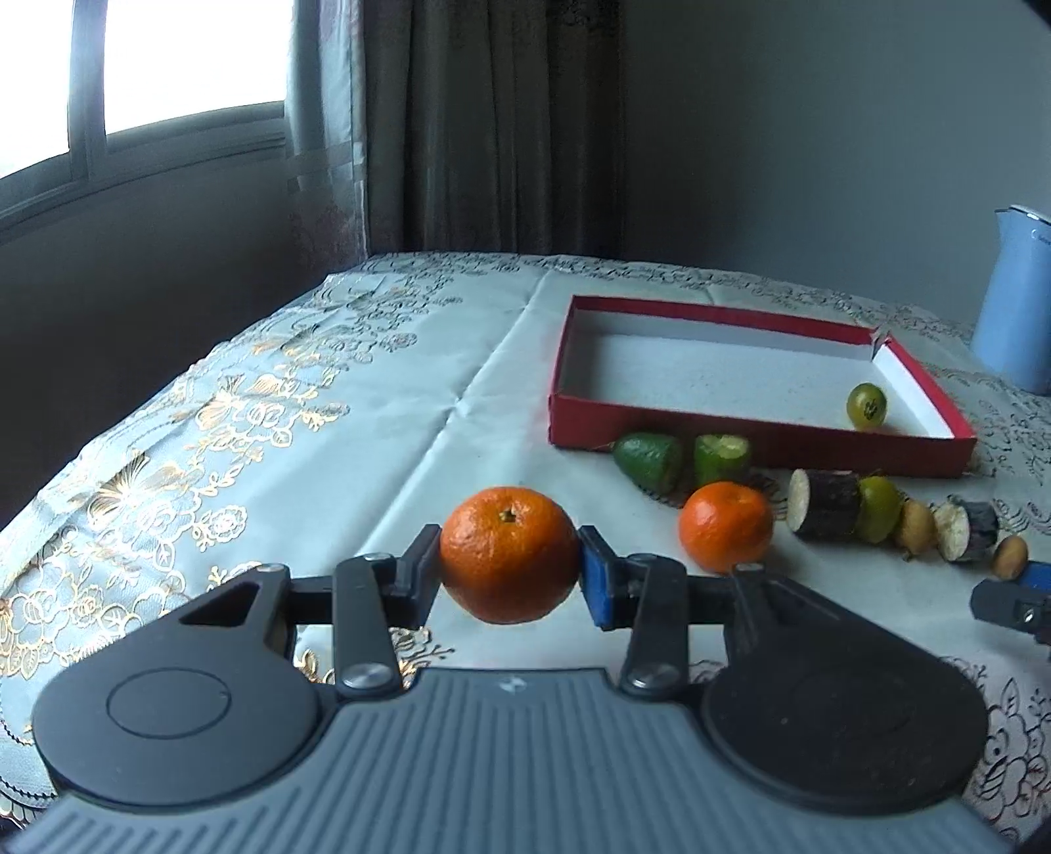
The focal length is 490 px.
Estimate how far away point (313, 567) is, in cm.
20.8
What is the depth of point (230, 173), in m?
0.66
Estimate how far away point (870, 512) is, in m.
0.20
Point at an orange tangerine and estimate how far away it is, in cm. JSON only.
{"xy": [510, 545], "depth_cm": 12.3}
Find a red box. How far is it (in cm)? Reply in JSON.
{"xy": [755, 442], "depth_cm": 25.7}
